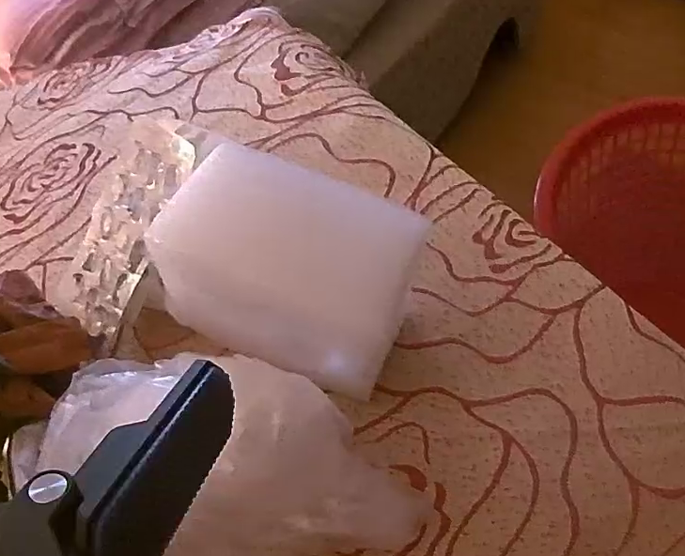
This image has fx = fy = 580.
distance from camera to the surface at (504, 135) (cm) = 106.2
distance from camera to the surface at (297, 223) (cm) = 16.9
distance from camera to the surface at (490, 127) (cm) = 107.8
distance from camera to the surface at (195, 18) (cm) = 68.4
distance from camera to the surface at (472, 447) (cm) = 18.8
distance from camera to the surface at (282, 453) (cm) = 15.0
